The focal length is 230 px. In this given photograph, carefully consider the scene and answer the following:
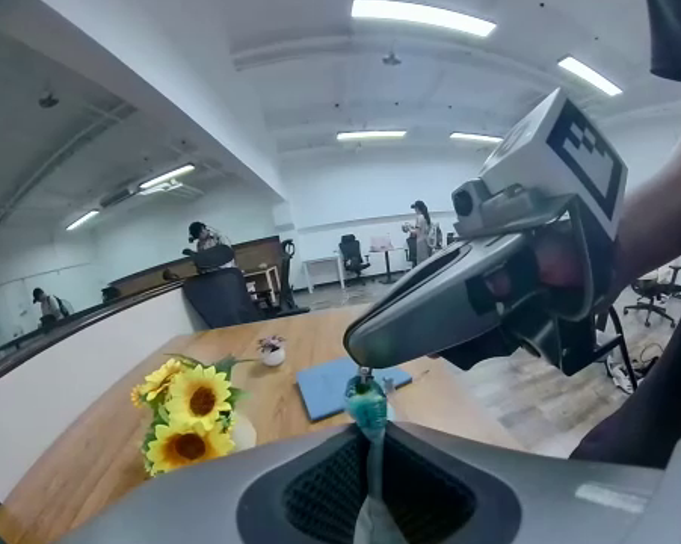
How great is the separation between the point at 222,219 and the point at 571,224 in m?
5.72

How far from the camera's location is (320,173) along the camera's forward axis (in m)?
5.09

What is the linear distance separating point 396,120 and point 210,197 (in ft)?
13.88

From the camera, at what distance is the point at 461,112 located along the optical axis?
369.3 cm

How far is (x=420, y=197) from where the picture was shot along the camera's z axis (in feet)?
16.78

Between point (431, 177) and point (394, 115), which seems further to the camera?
point (431, 177)

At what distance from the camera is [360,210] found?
16.948 feet

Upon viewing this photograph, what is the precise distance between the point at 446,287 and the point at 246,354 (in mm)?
705

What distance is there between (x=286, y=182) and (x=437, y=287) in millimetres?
5551

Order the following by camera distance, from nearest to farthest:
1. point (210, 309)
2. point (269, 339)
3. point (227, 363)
point (227, 363) < point (269, 339) < point (210, 309)

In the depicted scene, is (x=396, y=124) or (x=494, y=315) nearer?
(x=494, y=315)

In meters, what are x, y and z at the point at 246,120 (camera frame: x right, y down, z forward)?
(-1.297, -2.076, 2.840)

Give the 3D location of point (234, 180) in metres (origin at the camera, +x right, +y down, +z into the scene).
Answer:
(-2.357, -2.061, 4.901)

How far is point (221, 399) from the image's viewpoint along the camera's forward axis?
0.780 feet

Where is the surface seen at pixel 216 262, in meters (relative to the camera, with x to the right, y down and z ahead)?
(-0.772, -0.077, 1.377)

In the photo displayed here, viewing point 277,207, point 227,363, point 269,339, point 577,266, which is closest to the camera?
point 577,266

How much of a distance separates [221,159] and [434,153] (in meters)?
4.65

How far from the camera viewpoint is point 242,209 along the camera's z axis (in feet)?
16.33

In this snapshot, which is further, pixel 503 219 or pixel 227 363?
pixel 227 363

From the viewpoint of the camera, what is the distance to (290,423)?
0.34 m

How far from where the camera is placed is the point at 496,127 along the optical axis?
13.159ft

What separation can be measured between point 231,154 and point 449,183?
472.6cm

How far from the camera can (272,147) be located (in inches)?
169.56
